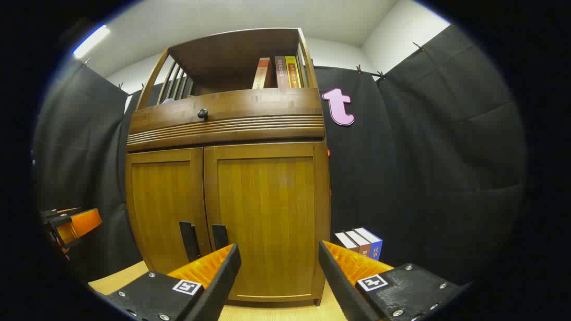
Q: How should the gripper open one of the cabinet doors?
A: Grip the dark handle and pull gently.
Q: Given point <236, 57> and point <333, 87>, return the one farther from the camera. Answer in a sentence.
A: For point <236, 57> versus point <333, 87>, the deeper object is point <333, 87>.
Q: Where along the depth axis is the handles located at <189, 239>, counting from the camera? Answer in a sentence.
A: From the lens, the handles located at <189, 239> is about 306 millimeters away.
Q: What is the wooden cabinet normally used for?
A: It is normally used for storing things behind its doors.
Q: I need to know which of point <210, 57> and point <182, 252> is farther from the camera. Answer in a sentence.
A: As for point <210, 57> and point <182, 252>, the farther away is point <210, 57>.
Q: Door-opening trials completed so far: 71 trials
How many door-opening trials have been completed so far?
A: So far, 71 trials have been completed.
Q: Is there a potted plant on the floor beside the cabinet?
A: No, there is no potted plant there.
